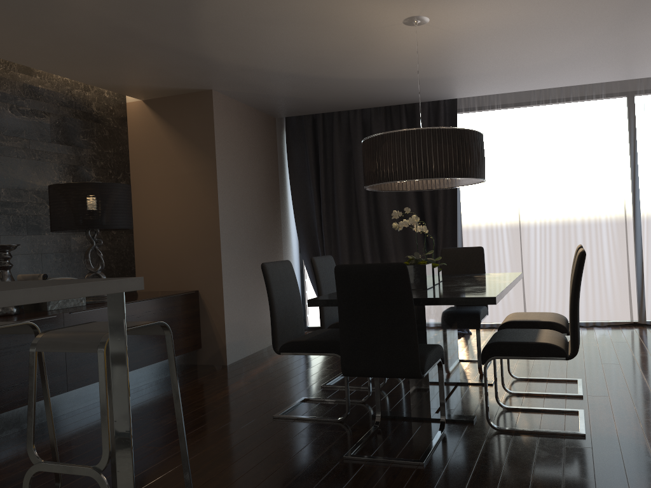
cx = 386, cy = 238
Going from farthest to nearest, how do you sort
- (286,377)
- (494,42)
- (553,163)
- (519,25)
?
(553,163)
(286,377)
(494,42)
(519,25)

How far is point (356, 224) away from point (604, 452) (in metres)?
4.18

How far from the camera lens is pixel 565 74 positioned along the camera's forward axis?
17.0 feet

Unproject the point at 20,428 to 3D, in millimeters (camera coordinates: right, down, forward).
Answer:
(-2286, 1187, 3488)

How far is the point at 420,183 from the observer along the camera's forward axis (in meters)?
3.60

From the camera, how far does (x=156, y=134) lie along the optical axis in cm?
526

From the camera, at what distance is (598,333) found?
5658mm

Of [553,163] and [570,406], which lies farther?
[553,163]

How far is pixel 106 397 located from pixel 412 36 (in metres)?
3.08

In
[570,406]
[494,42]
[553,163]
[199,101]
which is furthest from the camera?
[553,163]

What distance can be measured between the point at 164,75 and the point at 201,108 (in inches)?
21.4

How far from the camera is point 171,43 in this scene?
3866 mm

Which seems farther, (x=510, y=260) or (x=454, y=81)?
(x=510, y=260)

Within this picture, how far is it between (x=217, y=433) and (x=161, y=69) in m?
2.84

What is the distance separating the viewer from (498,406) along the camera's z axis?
3.46 meters

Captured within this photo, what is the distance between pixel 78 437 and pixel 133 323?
5.35ft

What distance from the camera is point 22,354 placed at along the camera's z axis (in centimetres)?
348

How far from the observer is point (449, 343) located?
3822 mm

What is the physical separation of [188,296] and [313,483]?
2.95m

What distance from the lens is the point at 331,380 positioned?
425 cm

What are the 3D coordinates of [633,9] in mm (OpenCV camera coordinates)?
(1630, -1511, 3695)

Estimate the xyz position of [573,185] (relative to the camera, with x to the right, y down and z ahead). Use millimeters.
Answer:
(2035, -580, 6092)

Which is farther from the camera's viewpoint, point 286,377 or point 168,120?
point 168,120
